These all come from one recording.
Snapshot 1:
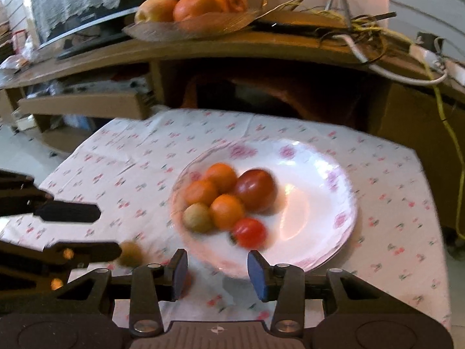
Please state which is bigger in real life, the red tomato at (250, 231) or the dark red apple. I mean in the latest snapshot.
dark red apple
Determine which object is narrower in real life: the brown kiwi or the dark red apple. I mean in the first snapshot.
brown kiwi
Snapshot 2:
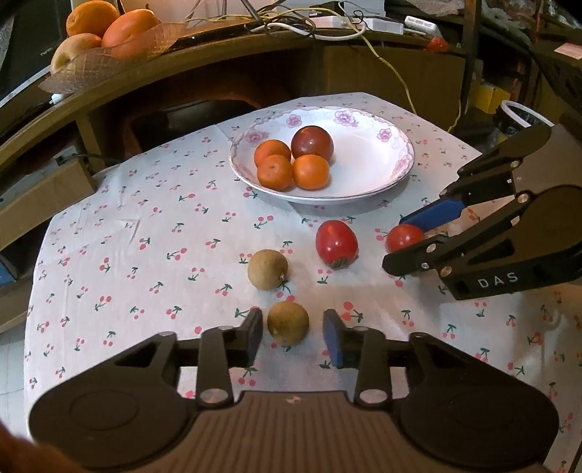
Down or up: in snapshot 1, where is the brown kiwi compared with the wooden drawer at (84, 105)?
down
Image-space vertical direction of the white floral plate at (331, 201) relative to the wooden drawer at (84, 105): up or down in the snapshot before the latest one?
down
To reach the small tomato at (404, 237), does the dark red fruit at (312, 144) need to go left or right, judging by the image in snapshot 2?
right
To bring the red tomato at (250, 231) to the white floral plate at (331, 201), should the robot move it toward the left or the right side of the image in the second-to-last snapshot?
right
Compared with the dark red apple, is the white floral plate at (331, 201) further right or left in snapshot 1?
right
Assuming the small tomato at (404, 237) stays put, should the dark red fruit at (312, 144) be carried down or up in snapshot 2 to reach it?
down
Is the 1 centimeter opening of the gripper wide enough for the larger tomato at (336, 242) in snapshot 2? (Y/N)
N.
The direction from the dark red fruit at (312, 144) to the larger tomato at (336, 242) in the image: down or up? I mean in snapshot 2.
down
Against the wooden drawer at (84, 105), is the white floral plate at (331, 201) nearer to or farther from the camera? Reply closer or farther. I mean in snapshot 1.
closer
